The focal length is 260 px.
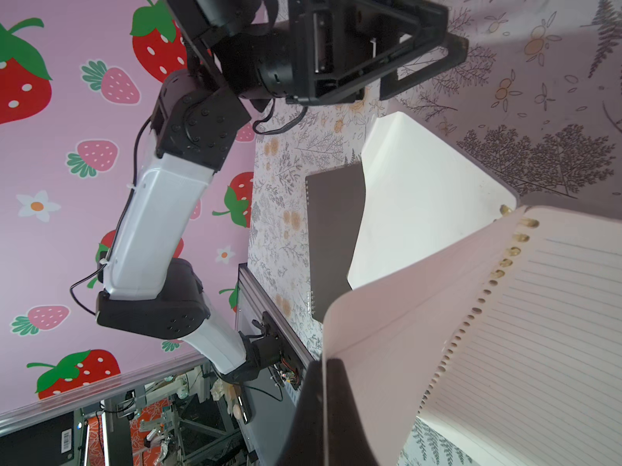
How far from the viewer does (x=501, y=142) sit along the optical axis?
9.29 inches

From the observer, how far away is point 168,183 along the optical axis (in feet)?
0.867

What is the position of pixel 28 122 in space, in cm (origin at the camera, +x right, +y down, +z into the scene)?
(-54.5, -20.0, 53.1)

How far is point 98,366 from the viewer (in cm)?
76.8

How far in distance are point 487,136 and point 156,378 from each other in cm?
103.5

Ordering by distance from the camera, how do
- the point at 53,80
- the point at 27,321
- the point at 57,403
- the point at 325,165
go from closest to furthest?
the point at 325,165 < the point at 53,80 < the point at 27,321 < the point at 57,403

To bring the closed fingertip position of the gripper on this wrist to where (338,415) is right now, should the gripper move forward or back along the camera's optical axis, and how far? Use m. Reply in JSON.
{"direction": "back", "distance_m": 0.027}

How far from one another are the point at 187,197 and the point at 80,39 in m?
0.513

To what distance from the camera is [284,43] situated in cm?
19.3

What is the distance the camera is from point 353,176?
0.405 m

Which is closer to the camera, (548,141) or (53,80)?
(548,141)

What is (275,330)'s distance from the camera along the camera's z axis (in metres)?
0.676

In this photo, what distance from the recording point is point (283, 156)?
1.944ft

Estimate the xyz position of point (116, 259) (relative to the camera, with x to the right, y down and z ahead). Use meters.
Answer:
(-0.213, 0.027, 0.300)

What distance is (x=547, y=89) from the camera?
0.673 ft

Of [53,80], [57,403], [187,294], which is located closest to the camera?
[187,294]

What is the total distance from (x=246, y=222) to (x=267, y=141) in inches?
11.22

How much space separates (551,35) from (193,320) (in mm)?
507

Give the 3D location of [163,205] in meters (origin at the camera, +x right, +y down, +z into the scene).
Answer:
(-0.151, -0.027, 0.277)

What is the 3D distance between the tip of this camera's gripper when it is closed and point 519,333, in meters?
0.178

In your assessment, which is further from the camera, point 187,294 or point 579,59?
point 187,294

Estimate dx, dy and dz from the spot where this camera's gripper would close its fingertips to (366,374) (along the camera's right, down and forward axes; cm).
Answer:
(1.6, 0.1, 0.4)

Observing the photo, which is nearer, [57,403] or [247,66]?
[247,66]

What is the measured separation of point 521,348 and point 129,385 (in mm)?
998

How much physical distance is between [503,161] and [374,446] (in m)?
0.245

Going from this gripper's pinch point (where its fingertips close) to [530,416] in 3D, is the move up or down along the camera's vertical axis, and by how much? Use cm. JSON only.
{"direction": "down", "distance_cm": 7.9}

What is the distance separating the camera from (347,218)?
42.4cm
